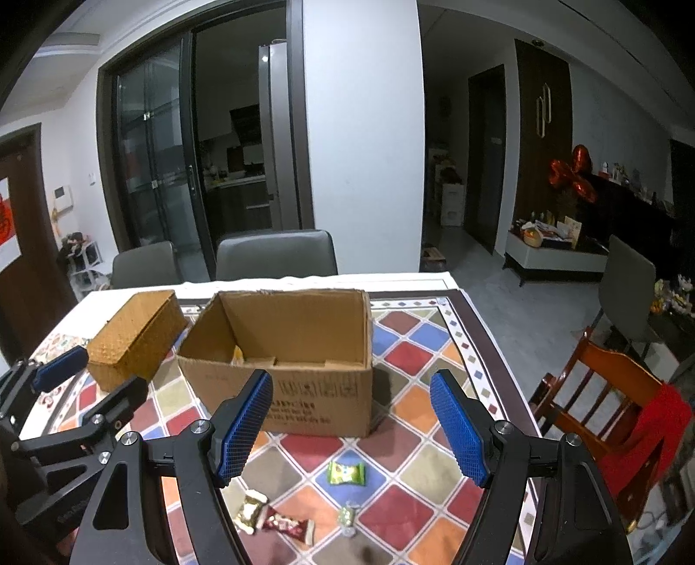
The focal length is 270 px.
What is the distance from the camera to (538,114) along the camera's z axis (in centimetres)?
143.5

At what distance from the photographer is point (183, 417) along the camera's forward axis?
1.137 feet

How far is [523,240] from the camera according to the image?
1907 millimetres

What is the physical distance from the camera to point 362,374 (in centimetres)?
24.9

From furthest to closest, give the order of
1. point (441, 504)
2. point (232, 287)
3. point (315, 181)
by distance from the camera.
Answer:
point (315, 181) > point (232, 287) > point (441, 504)

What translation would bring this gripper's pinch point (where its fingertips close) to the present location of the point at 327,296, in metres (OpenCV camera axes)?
(-0.035, -0.041, 0.243)

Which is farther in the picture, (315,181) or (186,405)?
(315,181)

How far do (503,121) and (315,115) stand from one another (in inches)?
80.09

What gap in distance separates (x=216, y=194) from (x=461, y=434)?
3.793 meters

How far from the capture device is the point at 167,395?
1.251 ft

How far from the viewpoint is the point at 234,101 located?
2520 millimetres

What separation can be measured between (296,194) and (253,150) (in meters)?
2.493

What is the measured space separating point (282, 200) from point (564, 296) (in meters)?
2.436

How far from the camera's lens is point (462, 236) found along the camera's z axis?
3.063m

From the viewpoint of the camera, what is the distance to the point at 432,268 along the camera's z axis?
6.185ft

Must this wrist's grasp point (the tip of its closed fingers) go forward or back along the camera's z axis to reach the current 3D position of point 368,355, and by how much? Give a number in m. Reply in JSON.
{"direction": "forward", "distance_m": 0.136}

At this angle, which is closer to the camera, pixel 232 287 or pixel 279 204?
pixel 232 287

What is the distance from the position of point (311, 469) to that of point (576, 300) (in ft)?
8.550

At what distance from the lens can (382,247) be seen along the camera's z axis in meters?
1.484

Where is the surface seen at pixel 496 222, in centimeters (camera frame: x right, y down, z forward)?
(152.2, -80.9, 243.8)

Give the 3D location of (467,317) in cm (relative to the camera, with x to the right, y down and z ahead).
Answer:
(25.1, 4.0, 54.4)

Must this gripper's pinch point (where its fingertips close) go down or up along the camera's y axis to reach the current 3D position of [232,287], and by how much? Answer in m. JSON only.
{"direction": "up", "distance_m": 0.072}

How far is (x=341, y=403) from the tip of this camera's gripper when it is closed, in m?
0.166

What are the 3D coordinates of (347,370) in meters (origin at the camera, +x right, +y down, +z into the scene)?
(-0.004, 0.067, 0.246)

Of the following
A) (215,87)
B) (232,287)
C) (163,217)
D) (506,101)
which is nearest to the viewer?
(232,287)

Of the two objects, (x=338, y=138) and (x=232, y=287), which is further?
(x=338, y=138)

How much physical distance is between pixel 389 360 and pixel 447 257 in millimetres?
2331
